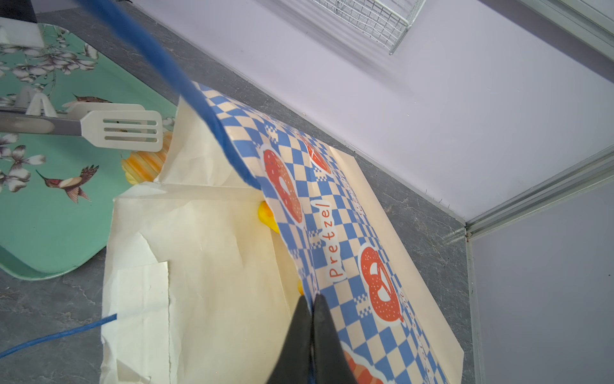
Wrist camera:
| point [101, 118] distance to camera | 266 mm. |
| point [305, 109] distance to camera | 610 mm. |
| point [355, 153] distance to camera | 584 mm. |
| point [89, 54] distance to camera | 449 mm. |
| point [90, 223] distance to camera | 299 mm. |
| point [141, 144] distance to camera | 292 mm. |
